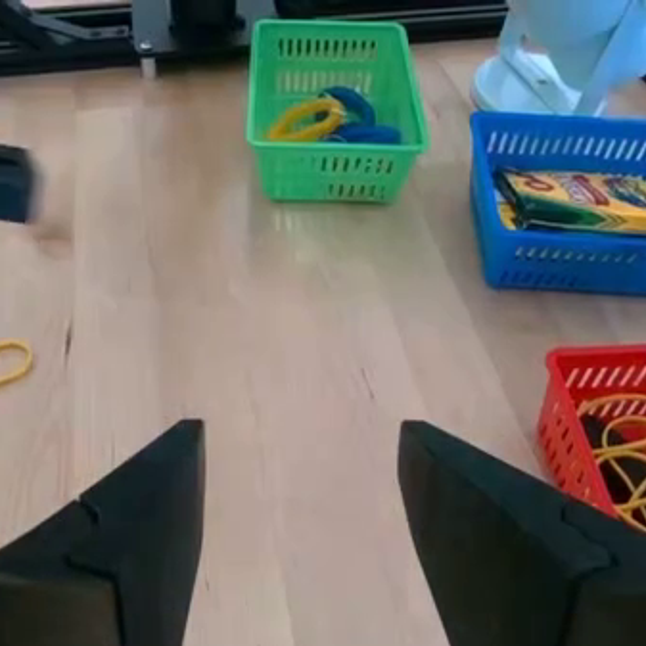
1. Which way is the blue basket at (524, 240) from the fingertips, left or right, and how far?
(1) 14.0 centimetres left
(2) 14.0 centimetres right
(2)
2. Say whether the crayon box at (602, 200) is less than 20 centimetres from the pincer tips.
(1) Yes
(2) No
(2)
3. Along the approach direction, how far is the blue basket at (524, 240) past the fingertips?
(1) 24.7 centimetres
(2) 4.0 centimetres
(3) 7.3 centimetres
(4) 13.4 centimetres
(1)
